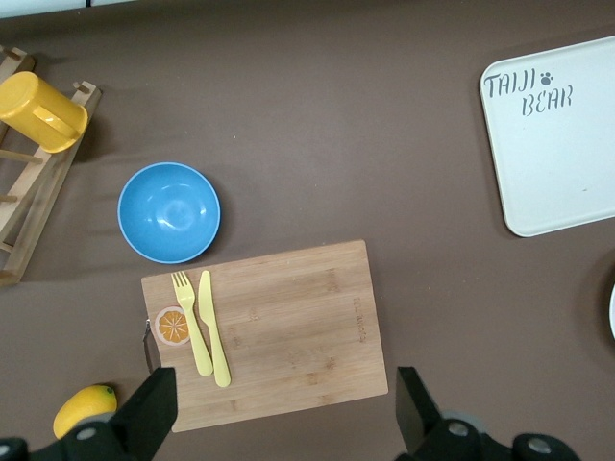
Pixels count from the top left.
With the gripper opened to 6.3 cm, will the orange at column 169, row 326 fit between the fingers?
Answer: Yes.
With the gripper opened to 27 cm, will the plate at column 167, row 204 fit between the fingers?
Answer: Yes.
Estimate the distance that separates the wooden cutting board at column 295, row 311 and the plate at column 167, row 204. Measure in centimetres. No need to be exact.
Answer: Approximately 24 cm.
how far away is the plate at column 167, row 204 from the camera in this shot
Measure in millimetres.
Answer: Maybe 529 mm.
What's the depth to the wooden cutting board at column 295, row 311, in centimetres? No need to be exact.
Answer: The depth is 55 cm.
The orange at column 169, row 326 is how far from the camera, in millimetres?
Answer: 536 mm from the camera.
